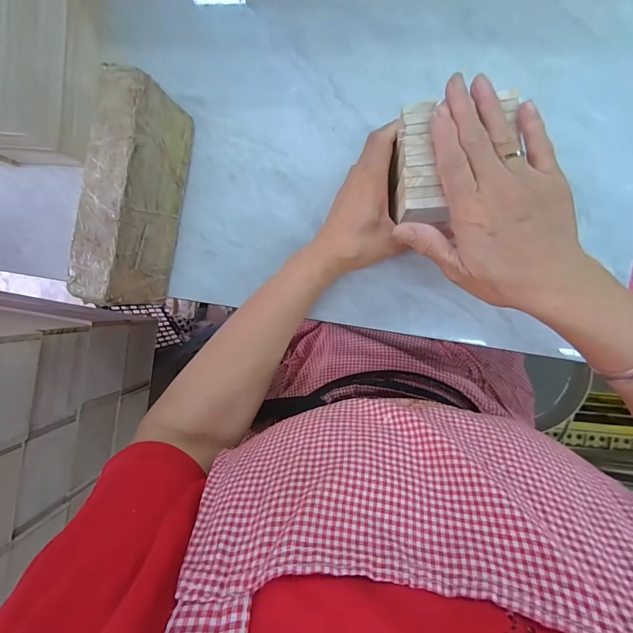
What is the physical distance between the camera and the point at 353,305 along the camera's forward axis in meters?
0.41

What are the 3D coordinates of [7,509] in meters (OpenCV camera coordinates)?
(-0.350, 0.219, 0.408)

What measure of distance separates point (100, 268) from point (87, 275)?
0.052 ft

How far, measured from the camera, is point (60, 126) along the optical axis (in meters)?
0.36

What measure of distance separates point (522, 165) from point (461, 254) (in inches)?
2.90

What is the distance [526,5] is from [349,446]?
469 mm

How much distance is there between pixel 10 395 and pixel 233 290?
0.26 metres

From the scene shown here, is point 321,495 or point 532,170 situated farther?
point 532,170

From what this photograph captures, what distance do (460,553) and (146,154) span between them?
0.39 meters

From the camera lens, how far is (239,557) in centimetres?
16.9

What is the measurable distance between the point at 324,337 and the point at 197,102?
1.039 ft

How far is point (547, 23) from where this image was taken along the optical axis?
369 millimetres

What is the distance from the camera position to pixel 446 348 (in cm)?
48.4

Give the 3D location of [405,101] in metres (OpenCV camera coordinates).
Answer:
(0.096, -0.232, 0.387)

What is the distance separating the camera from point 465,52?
1.251 ft

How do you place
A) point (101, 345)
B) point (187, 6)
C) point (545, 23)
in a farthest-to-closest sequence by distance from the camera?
point (101, 345) > point (187, 6) > point (545, 23)

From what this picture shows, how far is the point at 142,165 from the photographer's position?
33.3 centimetres

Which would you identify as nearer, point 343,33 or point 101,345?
point 343,33

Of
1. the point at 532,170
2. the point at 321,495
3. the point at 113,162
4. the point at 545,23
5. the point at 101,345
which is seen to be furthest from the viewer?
the point at 101,345

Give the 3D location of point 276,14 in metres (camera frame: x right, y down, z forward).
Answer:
(-0.045, -0.332, 0.395)

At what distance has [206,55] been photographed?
1.349 ft

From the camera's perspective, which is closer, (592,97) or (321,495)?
(321,495)

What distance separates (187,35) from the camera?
41.0 centimetres
